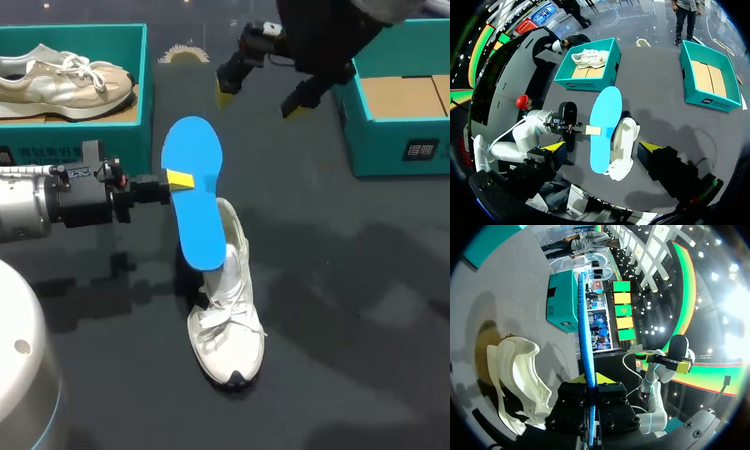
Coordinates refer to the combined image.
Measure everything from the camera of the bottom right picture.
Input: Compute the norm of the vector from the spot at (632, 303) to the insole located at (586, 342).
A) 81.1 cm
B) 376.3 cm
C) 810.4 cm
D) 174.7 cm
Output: C
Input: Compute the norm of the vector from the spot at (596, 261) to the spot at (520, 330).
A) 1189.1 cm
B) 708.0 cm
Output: B
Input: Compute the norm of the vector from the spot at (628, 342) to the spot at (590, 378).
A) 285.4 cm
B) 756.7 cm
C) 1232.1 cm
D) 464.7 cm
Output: B
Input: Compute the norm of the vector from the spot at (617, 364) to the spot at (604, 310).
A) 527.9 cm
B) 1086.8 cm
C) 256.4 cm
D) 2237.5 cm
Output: A
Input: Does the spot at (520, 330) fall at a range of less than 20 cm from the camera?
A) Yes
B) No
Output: B
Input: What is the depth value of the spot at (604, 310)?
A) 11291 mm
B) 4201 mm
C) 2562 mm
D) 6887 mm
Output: D
